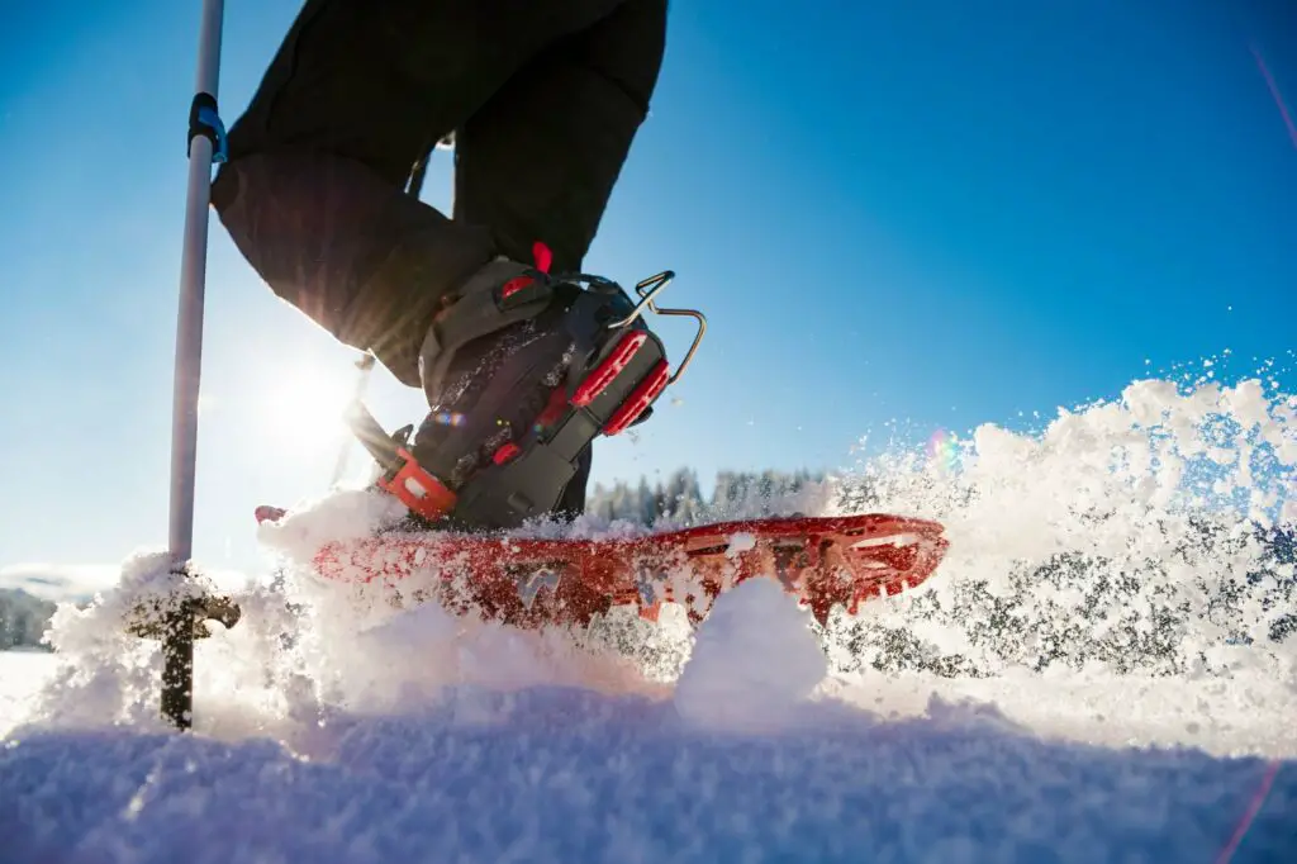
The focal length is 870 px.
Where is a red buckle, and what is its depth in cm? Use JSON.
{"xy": [419, 489], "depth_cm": 76.0}
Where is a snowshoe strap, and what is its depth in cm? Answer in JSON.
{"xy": [480, 316], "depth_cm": 76.5}
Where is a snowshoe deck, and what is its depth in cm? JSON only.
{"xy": [646, 565], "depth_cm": 62.6}
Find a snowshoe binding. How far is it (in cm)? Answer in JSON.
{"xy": [522, 392], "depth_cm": 78.0}
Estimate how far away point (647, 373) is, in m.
0.807
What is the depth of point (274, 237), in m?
0.773
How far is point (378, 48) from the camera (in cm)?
77.4
